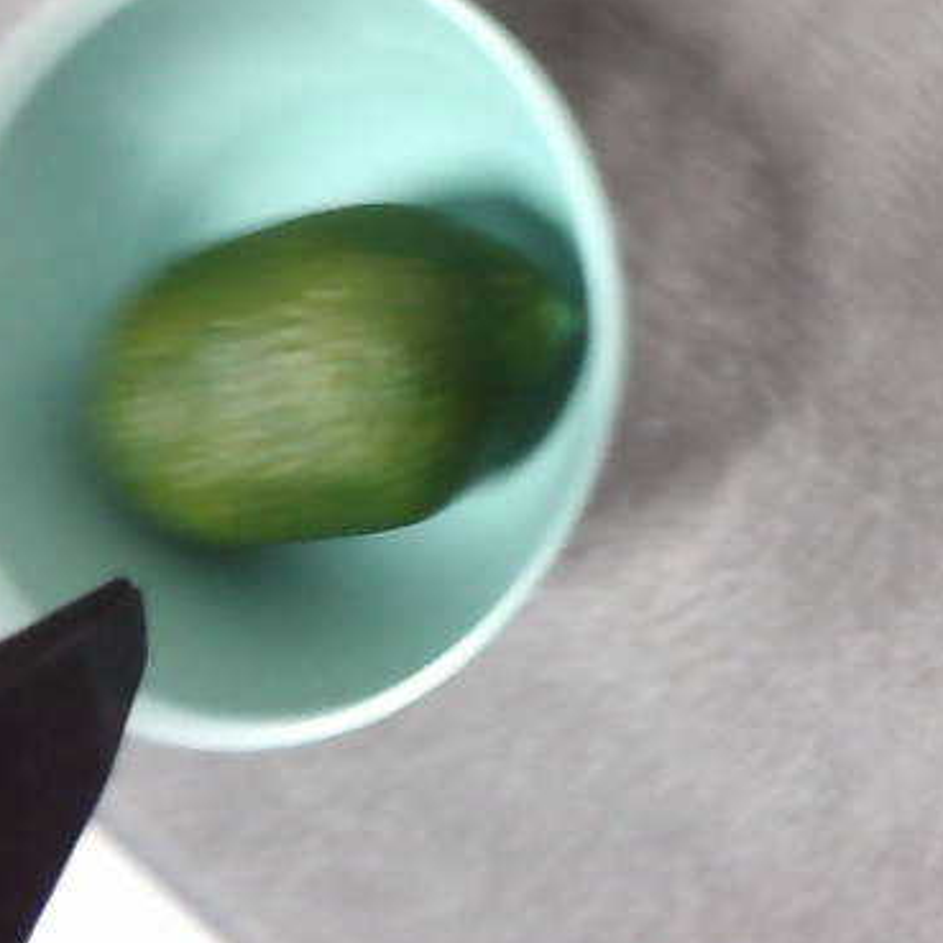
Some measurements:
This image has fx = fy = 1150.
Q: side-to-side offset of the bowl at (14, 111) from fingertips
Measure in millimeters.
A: 88 to the left
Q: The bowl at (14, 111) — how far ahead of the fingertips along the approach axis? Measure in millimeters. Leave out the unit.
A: 79
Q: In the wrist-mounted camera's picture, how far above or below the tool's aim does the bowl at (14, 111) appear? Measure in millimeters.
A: 39 up
